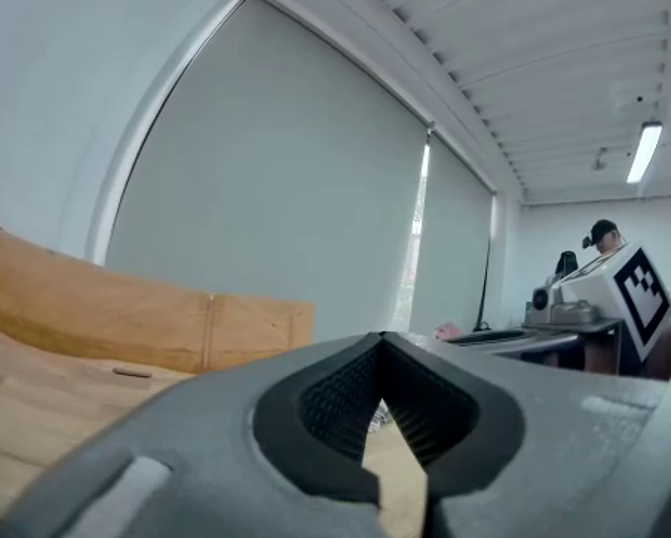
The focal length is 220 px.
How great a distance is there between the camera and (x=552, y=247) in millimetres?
2680

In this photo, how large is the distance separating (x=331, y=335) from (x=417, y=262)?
3.029 ft

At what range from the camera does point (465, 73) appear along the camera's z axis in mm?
1309

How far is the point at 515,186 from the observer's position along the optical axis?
270.2 cm

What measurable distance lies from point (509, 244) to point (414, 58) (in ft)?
9.367

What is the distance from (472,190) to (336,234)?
6.832ft

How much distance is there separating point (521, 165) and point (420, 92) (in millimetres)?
2255

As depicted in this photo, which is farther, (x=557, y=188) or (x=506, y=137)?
(x=557, y=188)

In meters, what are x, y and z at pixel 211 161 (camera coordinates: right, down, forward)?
(-0.575, -0.450, 0.904)

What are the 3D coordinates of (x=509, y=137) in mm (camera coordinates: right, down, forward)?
(2099, -1577, 1887)

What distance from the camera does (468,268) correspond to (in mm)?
2337

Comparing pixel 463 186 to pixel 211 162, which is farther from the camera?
pixel 463 186

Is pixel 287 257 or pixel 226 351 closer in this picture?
pixel 226 351

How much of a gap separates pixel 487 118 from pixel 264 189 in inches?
97.40

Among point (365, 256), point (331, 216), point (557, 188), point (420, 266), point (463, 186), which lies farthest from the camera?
point (557, 188)

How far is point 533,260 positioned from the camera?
2.903 m

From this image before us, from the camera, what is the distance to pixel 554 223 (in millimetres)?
2673

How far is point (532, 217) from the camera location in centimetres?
295.9

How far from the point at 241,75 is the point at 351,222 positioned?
40.66 inches

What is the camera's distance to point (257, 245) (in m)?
1.086

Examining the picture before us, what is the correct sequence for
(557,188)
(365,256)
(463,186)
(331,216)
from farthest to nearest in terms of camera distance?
1. (557,188)
2. (463,186)
3. (365,256)
4. (331,216)

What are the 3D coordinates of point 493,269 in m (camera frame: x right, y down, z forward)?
(2.211, 0.087, 2.685)

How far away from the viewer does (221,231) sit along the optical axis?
38.72 inches
